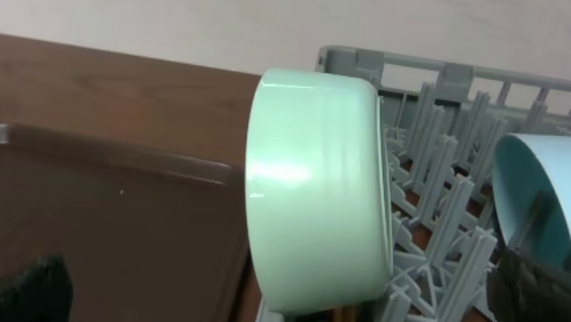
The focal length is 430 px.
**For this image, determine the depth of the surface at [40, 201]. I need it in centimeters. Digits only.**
34.4

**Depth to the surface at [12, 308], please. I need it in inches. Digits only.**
3.0

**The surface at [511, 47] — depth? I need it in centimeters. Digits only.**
53.5

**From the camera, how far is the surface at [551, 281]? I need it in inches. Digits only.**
3.0

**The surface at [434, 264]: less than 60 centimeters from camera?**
yes

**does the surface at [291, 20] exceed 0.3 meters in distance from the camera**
yes

